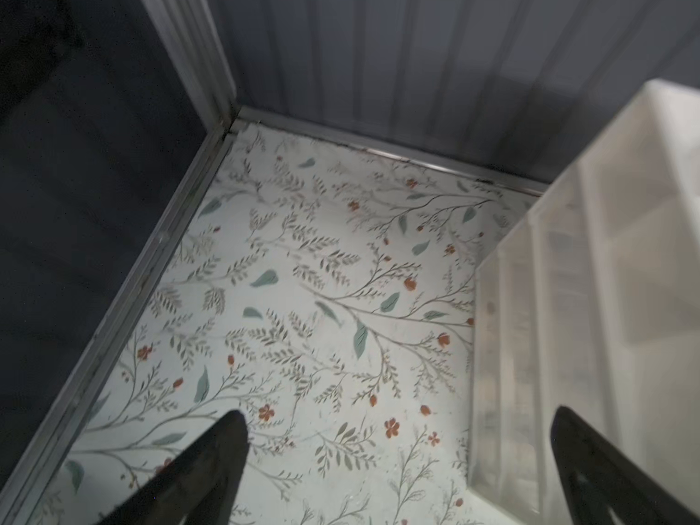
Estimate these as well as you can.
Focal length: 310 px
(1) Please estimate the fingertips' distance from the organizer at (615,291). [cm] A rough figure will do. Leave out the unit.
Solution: 15
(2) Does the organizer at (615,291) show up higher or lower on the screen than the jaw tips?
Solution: higher
